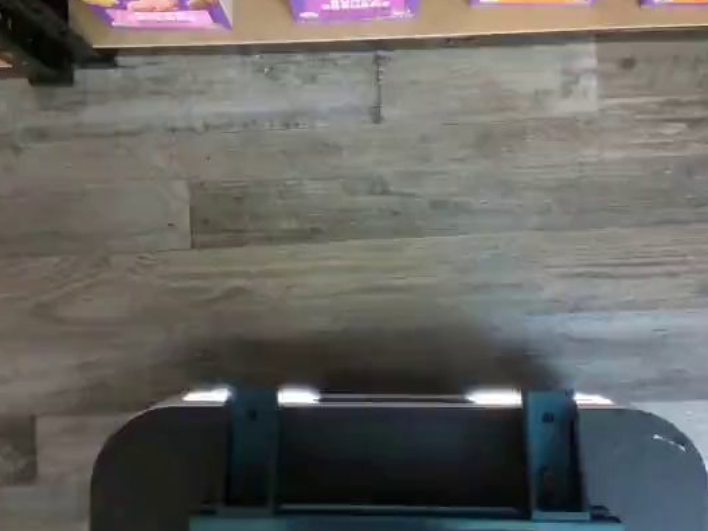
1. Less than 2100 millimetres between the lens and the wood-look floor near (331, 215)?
yep
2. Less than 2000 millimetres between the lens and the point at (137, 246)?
yep
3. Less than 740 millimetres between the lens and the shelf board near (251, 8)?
nope
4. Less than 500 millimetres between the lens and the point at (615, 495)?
nope
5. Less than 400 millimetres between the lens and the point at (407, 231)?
nope
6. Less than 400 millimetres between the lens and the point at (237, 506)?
nope
